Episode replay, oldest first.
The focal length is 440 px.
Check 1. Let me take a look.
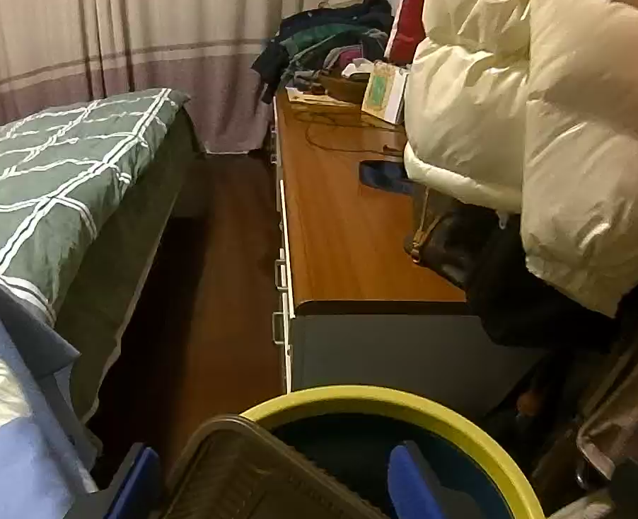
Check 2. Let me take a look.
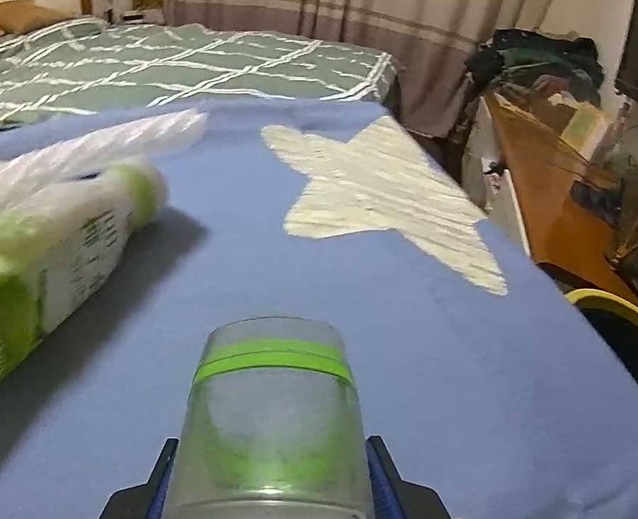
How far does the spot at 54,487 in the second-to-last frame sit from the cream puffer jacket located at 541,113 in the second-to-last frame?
0.36m

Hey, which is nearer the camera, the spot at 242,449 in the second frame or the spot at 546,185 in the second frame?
the spot at 242,449 in the second frame

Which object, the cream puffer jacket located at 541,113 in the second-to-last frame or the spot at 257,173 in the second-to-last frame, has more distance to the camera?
the spot at 257,173 in the second-to-last frame

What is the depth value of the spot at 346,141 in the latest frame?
0.38m

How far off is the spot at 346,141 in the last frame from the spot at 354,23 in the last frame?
2.74m

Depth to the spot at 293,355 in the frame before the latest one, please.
0.61m

